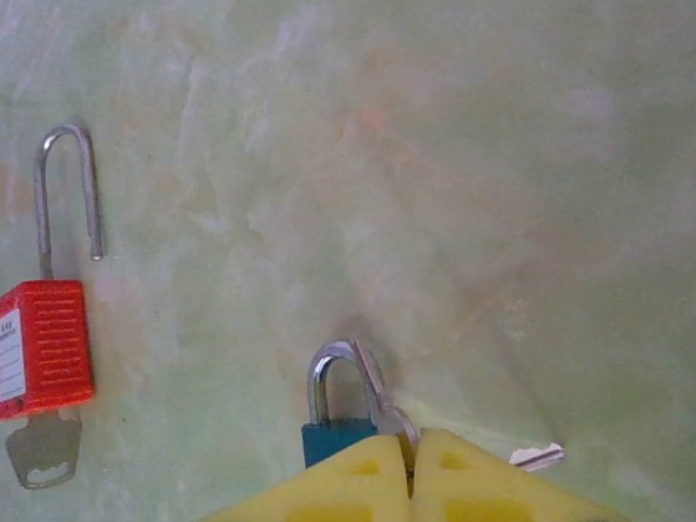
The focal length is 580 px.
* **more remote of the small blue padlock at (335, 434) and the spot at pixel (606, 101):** The small blue padlock at (335, 434)
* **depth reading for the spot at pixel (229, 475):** 165 mm
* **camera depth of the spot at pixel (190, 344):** 177 mm
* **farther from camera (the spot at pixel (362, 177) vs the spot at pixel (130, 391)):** The spot at pixel (130, 391)
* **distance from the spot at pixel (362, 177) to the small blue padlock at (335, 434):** 56 mm
